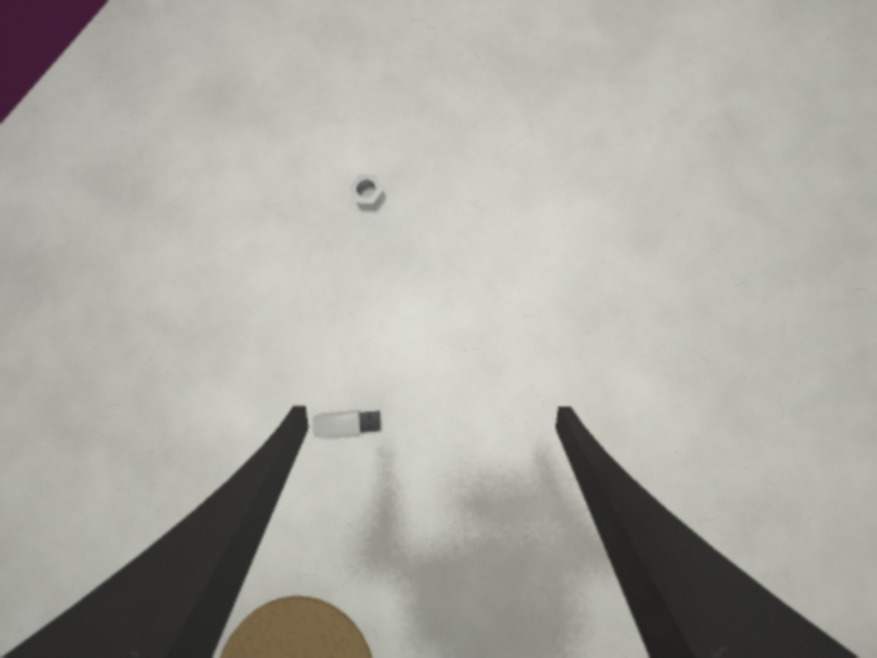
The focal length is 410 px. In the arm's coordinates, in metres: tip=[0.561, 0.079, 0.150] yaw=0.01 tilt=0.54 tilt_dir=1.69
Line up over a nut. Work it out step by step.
Nut: pixel (363, 184)
Spot straight below the gripper: (445, 401)
Offset right in the image ≈ -0.052 m
Offset up in the image ≈ 0.140 m
Image right, in the arm's axes = (cos(yaw), sin(yaw)) = (cos(0.01), sin(0.01)) = (1.000, 0.010)
Image up, in the arm's axes = (-sin(yaw), cos(yaw)) = (-0.010, 1.000)
Move = offset right × image right + offset up × image up = -0.052 × (1.000, 0.010) + 0.140 × (-0.010, 1.000) = (-0.053, 0.139) m
Target = tip + move = (0.561, 0.079) + (-0.053, 0.139) = (0.508, 0.218) m
Distance to move = √((-0.053)² + 0.139²) = 0.149 m
Lined up to begin with (within 0.02 m)? 0.149 ≥ 0.02, so no
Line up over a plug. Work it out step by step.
Plug: pixel (345, 424)
Spot straight below the gripper: (445, 401)
Offset right in the image ≈ -0.059 m
Offset up in the image ≈ -0.013 m
Image right, in the arm's axes = (cos(yaw), sin(yaw)) = (cos(0.01), sin(0.01)) = (1.000, 0.010)
Image up, in the arm's axes = (-sin(yaw), cos(yaw)) = (-0.010, 1.000)
Move = offset right × image right + offset up × image up = -0.059 × (1.000, 0.010) + (-0.013) × (-0.010, 1.000) = (-0.059, -0.014) m
Target = tip + move = (0.561, 0.079) + (-0.059, -0.014) = (0.502, 0.065) m
Distance to move = √((-0.059)² + (-0.014)²) = 0.061 m
Lined up to begin with (within 0.02 m)? 0.061 ≥ 0.02, so no
